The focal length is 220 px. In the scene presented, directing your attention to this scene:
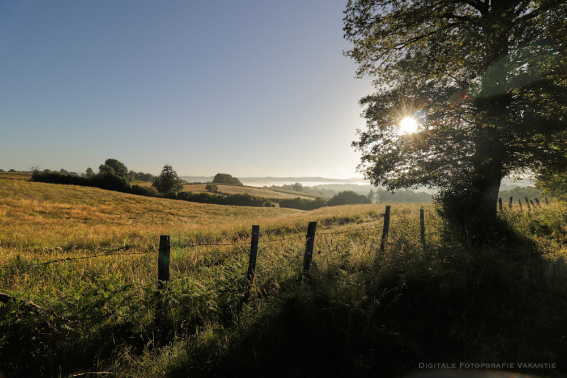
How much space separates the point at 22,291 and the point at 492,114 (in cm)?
1393

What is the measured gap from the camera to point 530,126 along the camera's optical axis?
24.8ft

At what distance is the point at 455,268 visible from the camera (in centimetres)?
493

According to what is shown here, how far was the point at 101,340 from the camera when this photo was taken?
3129mm

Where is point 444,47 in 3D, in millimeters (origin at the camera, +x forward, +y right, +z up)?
(10102, 7276, 6416)

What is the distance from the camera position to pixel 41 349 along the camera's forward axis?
9.43ft

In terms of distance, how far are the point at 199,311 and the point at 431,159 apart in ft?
35.7

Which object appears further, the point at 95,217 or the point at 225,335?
the point at 95,217

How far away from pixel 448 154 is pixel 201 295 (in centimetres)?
1088

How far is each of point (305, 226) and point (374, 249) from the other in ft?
28.9

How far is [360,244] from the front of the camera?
7.11 meters

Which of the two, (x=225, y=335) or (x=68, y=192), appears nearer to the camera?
(x=225, y=335)

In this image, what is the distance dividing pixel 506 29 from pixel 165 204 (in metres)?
40.8

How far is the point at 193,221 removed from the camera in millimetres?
26688

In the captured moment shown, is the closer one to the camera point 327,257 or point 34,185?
point 327,257

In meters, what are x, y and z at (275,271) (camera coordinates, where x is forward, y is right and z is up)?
(4.90, -0.18, -1.82)

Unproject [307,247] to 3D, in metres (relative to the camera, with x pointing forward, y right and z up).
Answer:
(4.89, 0.53, -1.29)

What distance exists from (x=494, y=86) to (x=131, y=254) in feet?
45.4

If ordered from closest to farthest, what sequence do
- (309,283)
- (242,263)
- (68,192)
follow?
1. (309,283)
2. (242,263)
3. (68,192)

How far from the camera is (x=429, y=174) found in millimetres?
10086

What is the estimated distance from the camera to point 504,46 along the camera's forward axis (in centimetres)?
837

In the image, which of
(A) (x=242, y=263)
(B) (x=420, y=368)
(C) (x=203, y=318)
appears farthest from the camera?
(A) (x=242, y=263)

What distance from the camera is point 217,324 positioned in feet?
11.7
